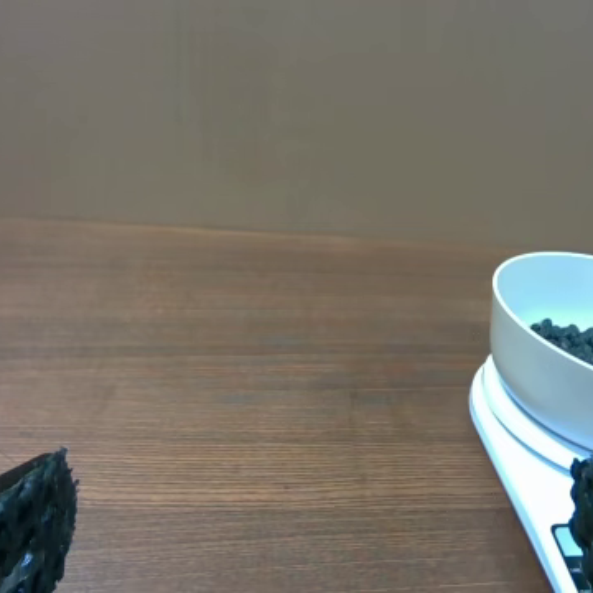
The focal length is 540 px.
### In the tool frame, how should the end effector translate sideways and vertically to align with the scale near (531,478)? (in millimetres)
110 millimetres right / 151 millimetres down

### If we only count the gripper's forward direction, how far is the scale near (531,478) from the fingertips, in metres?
0.154 metres

